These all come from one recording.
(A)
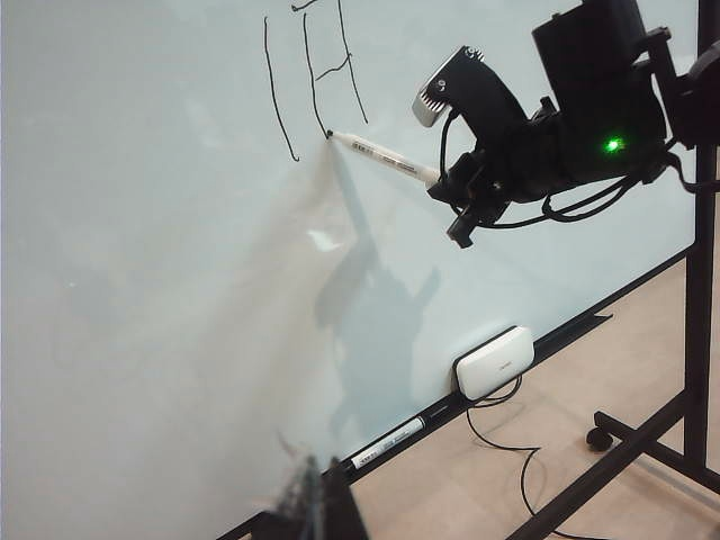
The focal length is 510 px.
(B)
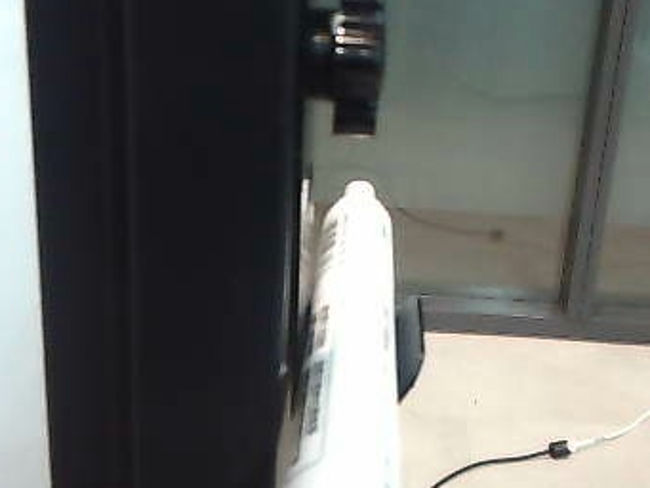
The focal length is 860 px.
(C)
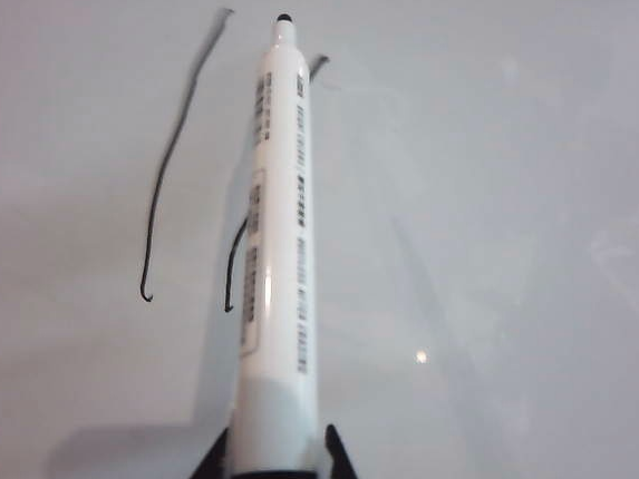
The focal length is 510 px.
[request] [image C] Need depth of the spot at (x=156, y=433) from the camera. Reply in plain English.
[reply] Relative to the camera, the spot at (x=156, y=433) sits at a depth of 10.1 inches.
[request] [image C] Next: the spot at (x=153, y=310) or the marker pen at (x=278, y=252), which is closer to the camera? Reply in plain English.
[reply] Comparing how far the spot at (x=153, y=310) and the marker pen at (x=278, y=252) are from the camera, the nearer is the marker pen at (x=278, y=252).
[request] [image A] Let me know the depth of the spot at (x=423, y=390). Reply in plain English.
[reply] The scene depth at the spot at (x=423, y=390) is 26.9 inches.
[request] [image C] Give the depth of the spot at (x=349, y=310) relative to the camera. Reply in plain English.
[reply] From the lens, the spot at (x=349, y=310) is about 8.3 inches away.
